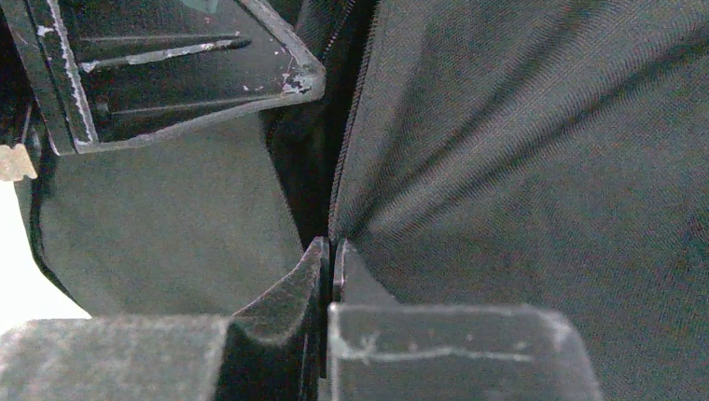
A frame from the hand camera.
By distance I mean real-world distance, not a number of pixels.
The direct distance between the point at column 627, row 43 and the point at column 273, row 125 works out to 14 cm.
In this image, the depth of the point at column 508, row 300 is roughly 18 cm.
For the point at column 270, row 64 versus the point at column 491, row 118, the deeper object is the point at column 491, row 118.
